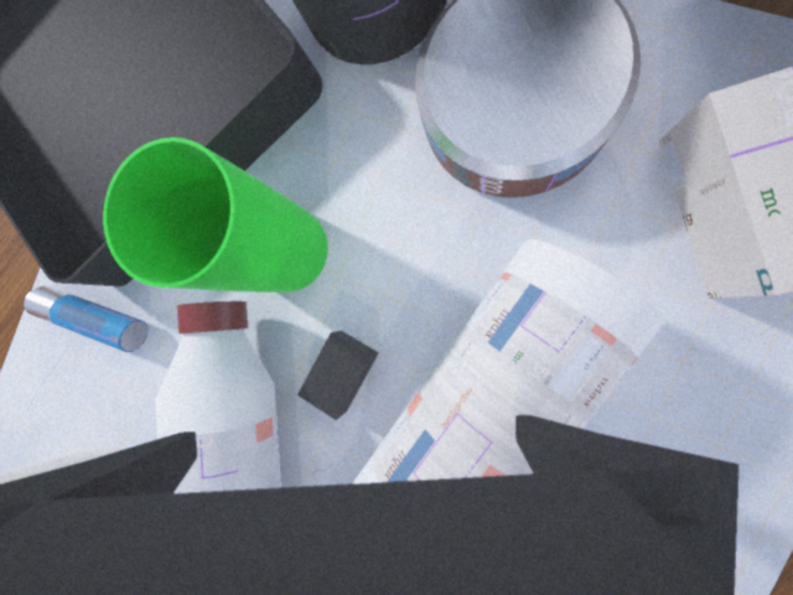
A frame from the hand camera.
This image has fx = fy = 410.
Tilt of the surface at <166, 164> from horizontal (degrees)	90
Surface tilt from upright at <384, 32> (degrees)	0
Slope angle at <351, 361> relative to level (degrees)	0
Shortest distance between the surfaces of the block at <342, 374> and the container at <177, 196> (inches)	1.1
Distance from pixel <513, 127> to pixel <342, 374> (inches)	5.0
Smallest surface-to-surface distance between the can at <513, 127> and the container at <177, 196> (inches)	2.5
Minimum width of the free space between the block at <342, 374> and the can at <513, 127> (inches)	3.5
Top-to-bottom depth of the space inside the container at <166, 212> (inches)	3.2
